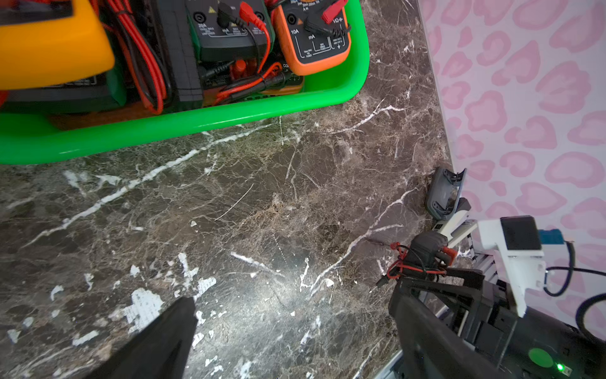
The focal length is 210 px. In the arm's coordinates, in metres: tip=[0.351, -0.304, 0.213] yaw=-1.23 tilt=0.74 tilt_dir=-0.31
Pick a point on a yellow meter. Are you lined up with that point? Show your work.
Yellow meter: at (49, 42)
Where the gripper would land if lowered straight down: (220, 246)
Gap right in the image ~ -0.106 m
Gap up in the image ~ 0.119 m
Image right, in the arm's axes = (cos(yaw), sin(yaw)) = (cos(-1.23), sin(-1.23)) = (0.334, -0.942)
Image up, in the arm's axes = (-sin(yaw), cos(yaw)) = (0.942, 0.334)
Move = gap right * image right + gap up * image up = -0.106 * (0.334, -0.942) + 0.119 * (0.942, 0.334) = (0.077, 0.140) m
New position = tip + move = (0.351, -0.304) + (0.077, 0.140) = (0.428, -0.164) m
Distance to move = sqrt(0.077**2 + 0.140**2) = 0.160 m
Lined up (within 0.02 m)? 0.160 >= 0.02, so no
